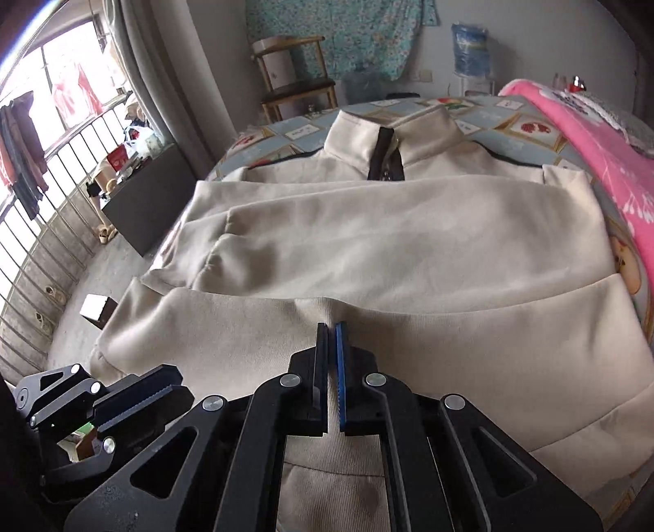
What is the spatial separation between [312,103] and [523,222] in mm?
1890

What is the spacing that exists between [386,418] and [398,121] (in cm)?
28.9

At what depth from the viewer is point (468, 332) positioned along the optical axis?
118 mm

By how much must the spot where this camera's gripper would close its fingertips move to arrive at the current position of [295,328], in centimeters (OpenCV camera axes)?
(-2.2, -0.4, 0.4)

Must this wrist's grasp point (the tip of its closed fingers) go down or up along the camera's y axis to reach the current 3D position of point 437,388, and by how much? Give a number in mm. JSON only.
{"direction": "down", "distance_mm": 24}

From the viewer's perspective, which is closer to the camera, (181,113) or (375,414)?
(375,414)

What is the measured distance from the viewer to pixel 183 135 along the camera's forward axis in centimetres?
115.7

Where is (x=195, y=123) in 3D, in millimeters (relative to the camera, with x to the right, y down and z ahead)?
(-947, -990, 1313)

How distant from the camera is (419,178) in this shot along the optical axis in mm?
242

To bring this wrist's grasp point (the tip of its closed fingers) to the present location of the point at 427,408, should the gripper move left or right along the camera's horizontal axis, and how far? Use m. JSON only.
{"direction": "right", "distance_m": 0.030}

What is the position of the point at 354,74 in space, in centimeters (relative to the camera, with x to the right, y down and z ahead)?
(13.5, -129.4, 131.1)

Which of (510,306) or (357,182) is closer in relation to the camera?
(510,306)

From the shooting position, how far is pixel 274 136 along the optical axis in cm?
44.5

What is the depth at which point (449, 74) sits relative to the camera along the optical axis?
1256 mm

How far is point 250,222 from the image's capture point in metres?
0.240

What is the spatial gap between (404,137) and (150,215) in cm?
141.4

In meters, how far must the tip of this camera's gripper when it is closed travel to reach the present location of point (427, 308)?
0.058

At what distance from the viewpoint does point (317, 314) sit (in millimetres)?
130

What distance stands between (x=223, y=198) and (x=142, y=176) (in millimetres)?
1189

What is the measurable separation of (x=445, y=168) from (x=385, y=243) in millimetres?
126

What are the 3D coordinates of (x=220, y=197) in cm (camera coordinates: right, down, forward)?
(-14.3, -9.0, 28.6)

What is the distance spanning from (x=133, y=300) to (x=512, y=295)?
314mm

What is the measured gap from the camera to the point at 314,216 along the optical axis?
23.2 cm

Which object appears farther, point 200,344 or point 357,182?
point 357,182

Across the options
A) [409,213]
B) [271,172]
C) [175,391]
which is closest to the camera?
[175,391]

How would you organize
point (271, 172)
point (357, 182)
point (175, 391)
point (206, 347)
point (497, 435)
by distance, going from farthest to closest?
point (271, 172) > point (357, 182) > point (206, 347) > point (175, 391) > point (497, 435)

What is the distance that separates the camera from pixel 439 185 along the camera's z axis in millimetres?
206
